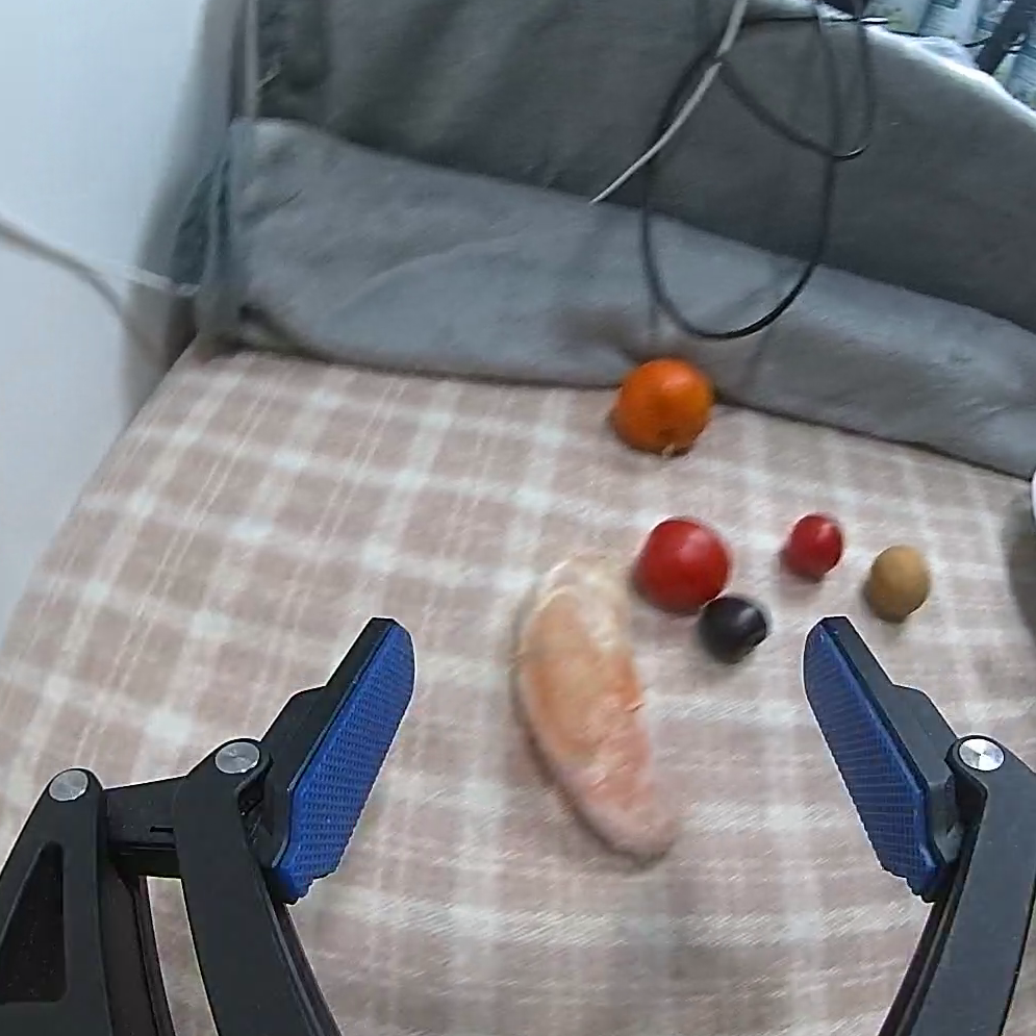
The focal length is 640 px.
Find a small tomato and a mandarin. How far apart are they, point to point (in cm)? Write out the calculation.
Small tomato: at (813, 542), depth ~ 24.6 cm
Mandarin: at (662, 405), depth ~ 26.8 cm
Offset in the image plane ~ 8.1 cm
Depth offset = 26.8 - 24.6 = 2.2 cm
Total distance = sqrt(offset in the image plane**2 + depth offset**2) = sqrt(8.1**2 + 2.2**2) = 8.4 cm
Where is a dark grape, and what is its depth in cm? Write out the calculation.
Pixel: (733, 628)
Edge pixels: (706, 651), (755, 601)
Apparent span = sqrt((755 - 706)**2 + (651 - 601)**2) = 70 px
True span ~ 2.5 cm
Distance from the camera = focal length * true span / apparent span = 640 * 2.5 / 70 = 22.9 cm
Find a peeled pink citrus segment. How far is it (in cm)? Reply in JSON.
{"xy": [580, 702], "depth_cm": 17.2}
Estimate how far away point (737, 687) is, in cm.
21.3
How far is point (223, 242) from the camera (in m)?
0.230
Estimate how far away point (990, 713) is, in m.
0.224
